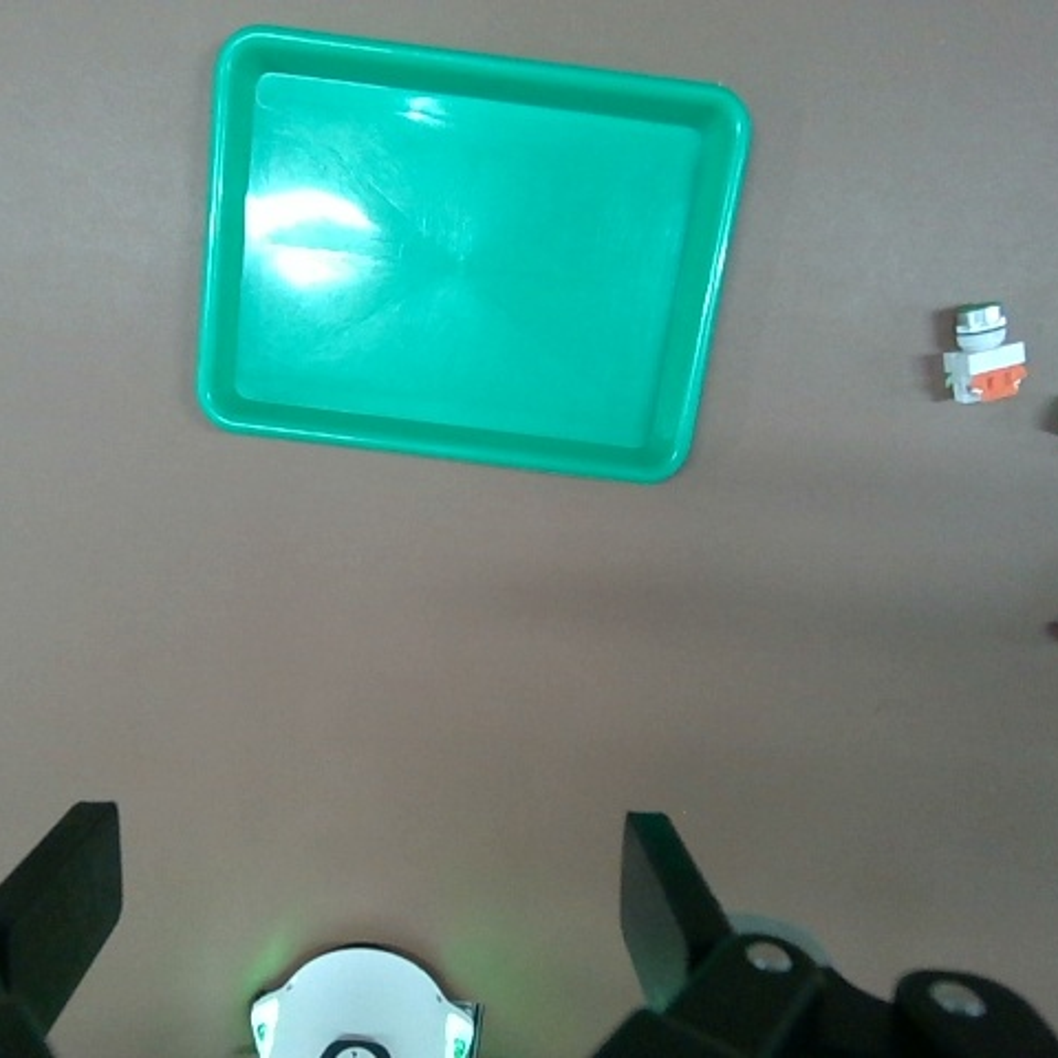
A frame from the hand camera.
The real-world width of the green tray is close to 0.335 meters.
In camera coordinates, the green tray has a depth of 0.575 meters.
